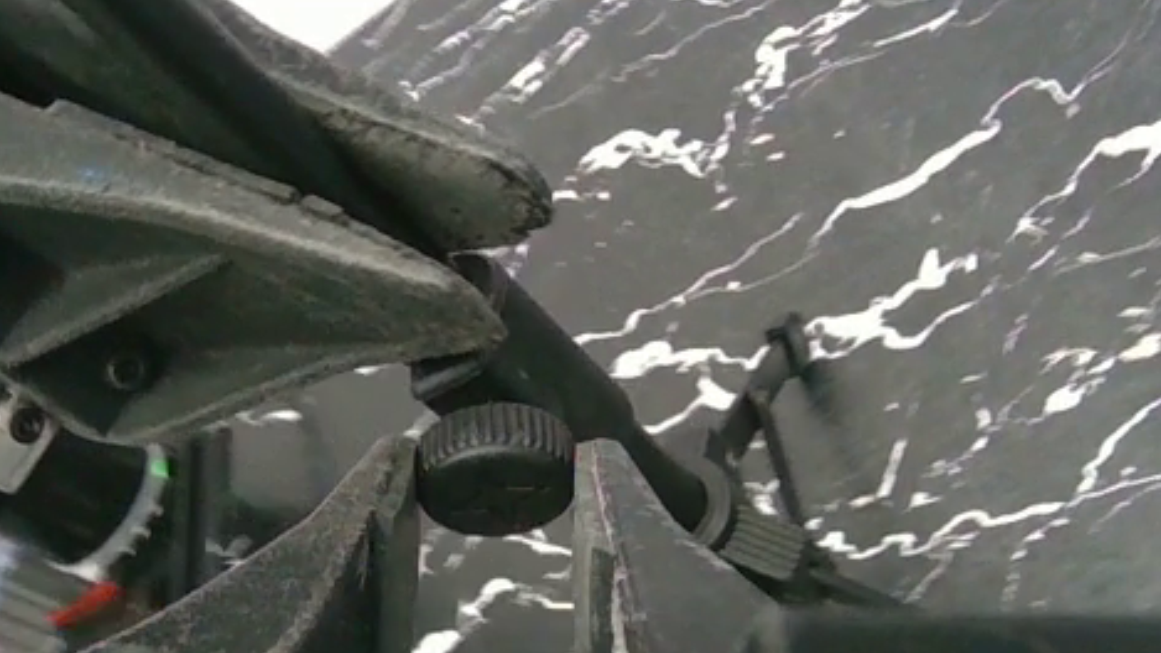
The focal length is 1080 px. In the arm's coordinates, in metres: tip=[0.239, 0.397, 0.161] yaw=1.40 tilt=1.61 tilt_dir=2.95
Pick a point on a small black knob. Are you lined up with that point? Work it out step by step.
Small black knob: pixel (496, 448)
Where the gripper would land if it went straight down: (497, 461)
Error right in the picture ≈ 0.006 m
Error up in the picture ≈ -0.006 m
Picture right, in the arm's axes = (cos(yaw), sin(yaw)) = (cos(1.40), sin(1.40)) = (0.170, 0.985)
Picture up, in the arm's axes = (-sin(yaw), cos(yaw)) = (-0.985, 0.170)
Move = error right × picture right + error up × picture up = 0.006 × (0.170, 0.985) + (-0.006) × (-0.985, 0.170) = (0.007, 0.005) m
Goal = tip + move = (0.239, 0.397) + (0.007, 0.005) = (0.246, 0.402) m
Distance to move = √(0.007² + 0.005²) = 0.009 m
Lined up (within 0.02 m)? 0.009 < 0.02, so yes
